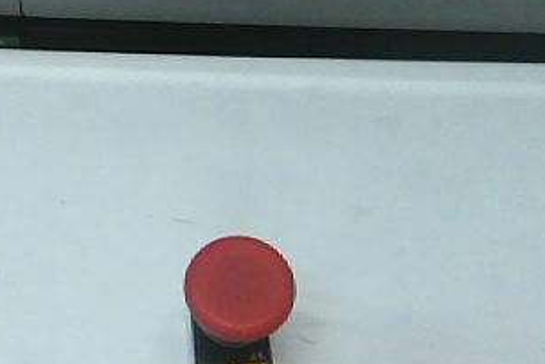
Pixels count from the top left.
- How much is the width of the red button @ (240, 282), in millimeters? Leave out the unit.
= 36
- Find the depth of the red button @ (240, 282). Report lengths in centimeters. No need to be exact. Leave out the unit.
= 30
